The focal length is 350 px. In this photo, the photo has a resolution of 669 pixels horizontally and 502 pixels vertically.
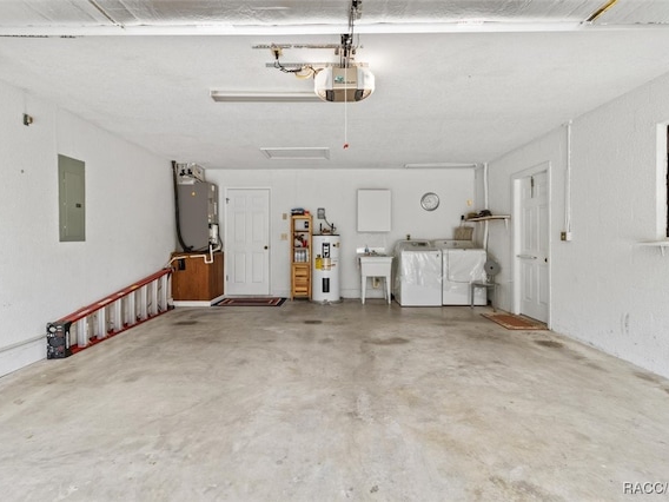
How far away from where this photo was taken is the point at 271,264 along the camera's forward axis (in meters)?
7.13

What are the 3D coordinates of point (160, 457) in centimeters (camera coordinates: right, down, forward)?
(-94, 111, 188)

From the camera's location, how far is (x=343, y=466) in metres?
1.81

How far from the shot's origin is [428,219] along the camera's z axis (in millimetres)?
7069

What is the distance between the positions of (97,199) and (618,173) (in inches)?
229

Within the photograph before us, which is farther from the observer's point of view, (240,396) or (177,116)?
(177,116)

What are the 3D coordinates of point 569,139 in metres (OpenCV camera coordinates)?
(2.79, -1.32, 4.15)

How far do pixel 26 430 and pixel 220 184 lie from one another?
5.52 m

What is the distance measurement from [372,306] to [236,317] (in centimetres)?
235

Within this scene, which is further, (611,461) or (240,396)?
(240,396)

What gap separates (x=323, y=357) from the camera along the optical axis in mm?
3506

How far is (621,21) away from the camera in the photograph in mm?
1904

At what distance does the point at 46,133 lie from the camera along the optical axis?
140 inches

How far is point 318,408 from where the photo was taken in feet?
7.98

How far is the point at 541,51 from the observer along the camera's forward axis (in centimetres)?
254

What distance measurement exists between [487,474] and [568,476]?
39 cm

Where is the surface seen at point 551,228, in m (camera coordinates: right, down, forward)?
(2.79, -0.30, 4.50)

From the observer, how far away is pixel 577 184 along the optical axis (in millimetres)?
4014

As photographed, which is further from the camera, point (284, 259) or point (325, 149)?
point (284, 259)

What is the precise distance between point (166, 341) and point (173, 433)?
7.36 feet

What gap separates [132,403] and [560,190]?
5006 millimetres

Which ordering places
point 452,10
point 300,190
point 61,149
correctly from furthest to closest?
1. point 300,190
2. point 61,149
3. point 452,10

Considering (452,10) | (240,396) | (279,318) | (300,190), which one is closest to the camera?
(452,10)
